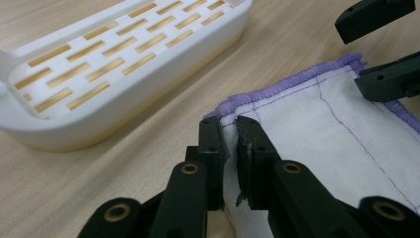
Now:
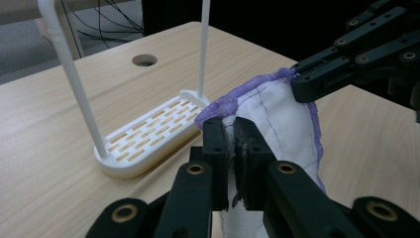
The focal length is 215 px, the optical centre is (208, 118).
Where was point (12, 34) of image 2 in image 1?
out of view
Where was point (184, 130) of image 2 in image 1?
[200, 43]
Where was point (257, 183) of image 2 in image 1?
on the gripper
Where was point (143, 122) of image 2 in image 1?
[110, 23]
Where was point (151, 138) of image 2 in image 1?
[125, 58]
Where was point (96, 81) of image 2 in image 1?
out of view
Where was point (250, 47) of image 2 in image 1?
out of view
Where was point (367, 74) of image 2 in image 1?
moved
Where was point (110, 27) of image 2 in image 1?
out of view
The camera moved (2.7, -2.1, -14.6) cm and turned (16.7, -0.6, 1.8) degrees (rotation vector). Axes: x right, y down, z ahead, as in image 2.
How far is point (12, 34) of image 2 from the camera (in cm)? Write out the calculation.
In image 1: out of view, so can't triangulate
Depth by eye ≈ 168.7 cm
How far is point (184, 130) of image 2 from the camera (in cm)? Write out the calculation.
In image 1: (200, 43)
Lens distortion: small
Without the rotation = (200, 43) rotated by (-16.7, 0.6, -1.8) degrees = (201, 109)
Disparity in y = 109 − 130 = -21 px
Pixels from centre = 109 − 118 = -9 px
Depth = (focal length × move down − pixels from centre × move ahead) ÷ disparity = (215 × (-2.1) − (-9) × (-14.6)) ÷ (-21) = (-451.5 − 131.4) ÷ (-21) = -582.9 ÷ (-21) = 27.8 cm
